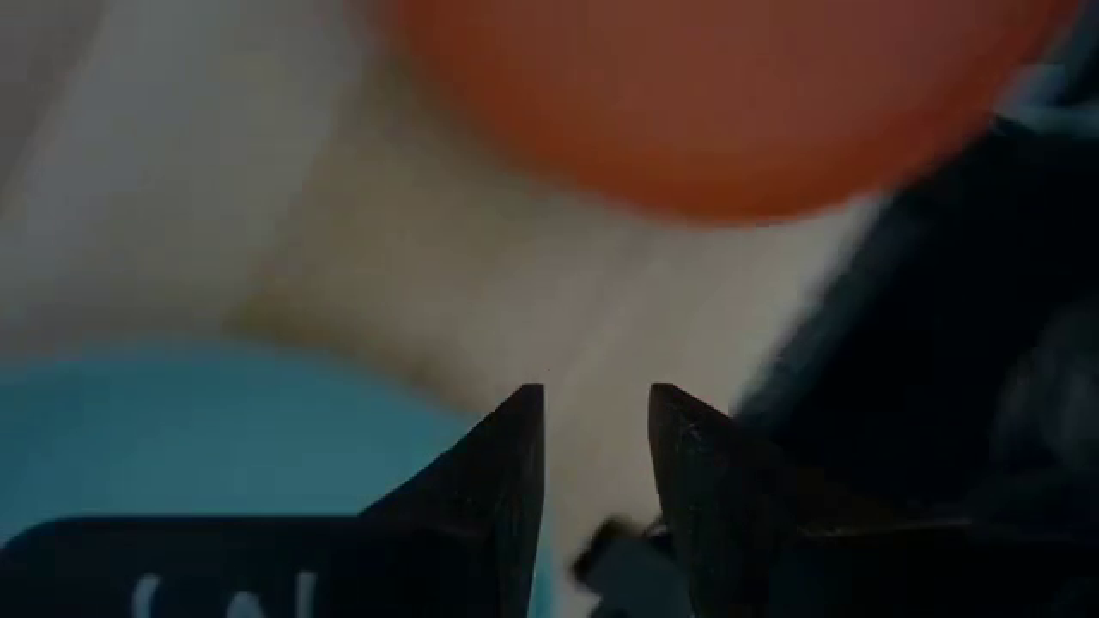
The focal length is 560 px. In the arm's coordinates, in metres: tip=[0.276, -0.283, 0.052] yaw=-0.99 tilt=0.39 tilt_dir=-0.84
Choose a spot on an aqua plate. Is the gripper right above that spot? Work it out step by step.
Aqua plate: at (189, 428)
Where the gripper would land: (513, 326)
Gap right in the image ≈ -0.085 m
Gap up in the image ≈ -0.016 m
Image right, in the arm's axes = (cos(yaw), sin(yaw)) = (cos(-0.99), sin(-0.99)) = (0.549, -0.836)
Image up, in the arm's axes = (-sin(yaw), cos(yaw)) = (0.836, 0.549)
Move = gap right × image right + gap up × image up = -0.085 × (0.549, -0.836) + (-0.016) × (0.836, 0.549) = (-0.060, 0.062) m
Target = tip + move = (0.276, -0.283) + (-0.060, 0.062) = (0.216, -0.221) m
Distance to move = √((-0.060)² + 0.062²) = 0.086 m
Lined up (within 0.02 m)? 0.086 ≥ 0.02, so no
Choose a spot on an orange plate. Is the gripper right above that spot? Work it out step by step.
Orange plate: at (722, 86)
Where the gripper would land: (513, 326)
Gap right in the image ≈ 0.049 m
Gap up in the image ≈ 0.064 m
Image right, in the arm's axes = (cos(yaw), sin(yaw)) = (cos(-0.99), sin(-0.99)) = (0.549, -0.836)
Image up, in the arm's axes = (-sin(yaw), cos(yaw)) = (0.836, 0.549)
Move = gap right × image right + gap up × image up = 0.049 × (0.549, -0.836) + 0.064 × (0.836, 0.549) = (0.080, -0.006) m
Target = tip + move = (0.276, -0.283) + (0.080, -0.006) = (0.356, -0.289) m
Distance to move = √(0.080² + (-0.006)²) = 0.080 m
Lined up (within 0.02 m)? 0.080 ≥ 0.02, so no
